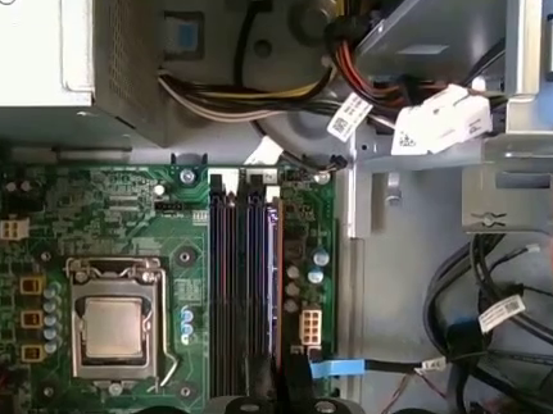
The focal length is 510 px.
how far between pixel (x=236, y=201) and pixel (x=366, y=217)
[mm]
74 millimeters.
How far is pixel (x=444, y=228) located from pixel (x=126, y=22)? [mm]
213 millimeters.
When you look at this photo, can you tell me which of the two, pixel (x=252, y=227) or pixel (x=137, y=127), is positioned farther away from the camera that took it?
Pixel (x=252, y=227).
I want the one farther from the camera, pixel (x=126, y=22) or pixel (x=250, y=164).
Pixel (x=250, y=164).
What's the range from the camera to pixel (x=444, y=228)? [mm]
303 millimeters.
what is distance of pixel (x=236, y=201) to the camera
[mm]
265 millimeters.
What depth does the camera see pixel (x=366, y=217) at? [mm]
286 millimeters.
